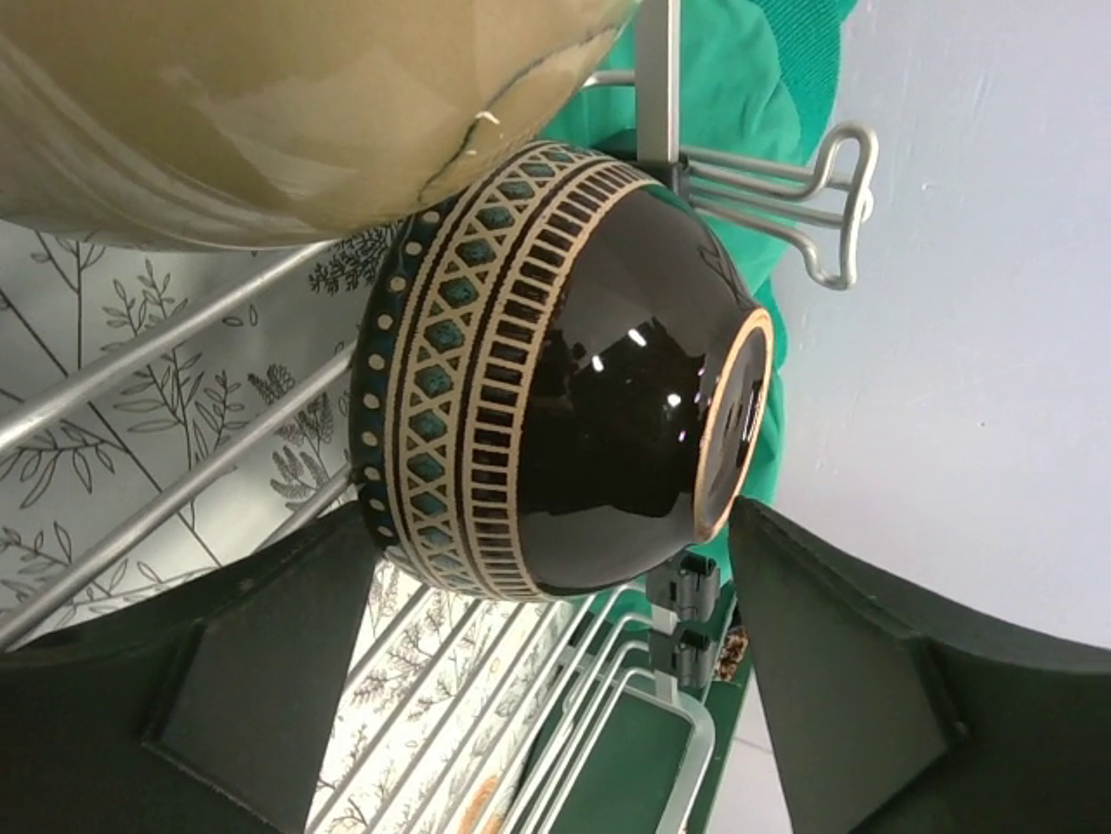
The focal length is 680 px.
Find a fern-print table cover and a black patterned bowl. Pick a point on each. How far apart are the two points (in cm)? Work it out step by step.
Fern-print table cover: at (75, 299), depth ~ 12.3 cm
Black patterned bowl: at (565, 351), depth ~ 11.1 cm
Difference in the image plane ~ 9.0 cm
Depth difference = 12.3 - 11.1 = 1.2 cm
Total distance = sqrt(difference in the image plane**2 + depth difference**2) = sqrt(9.0**2 + 1.2**2) = 9.1 cm
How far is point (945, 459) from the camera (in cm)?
41.6
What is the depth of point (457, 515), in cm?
11.8
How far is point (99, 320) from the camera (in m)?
0.13
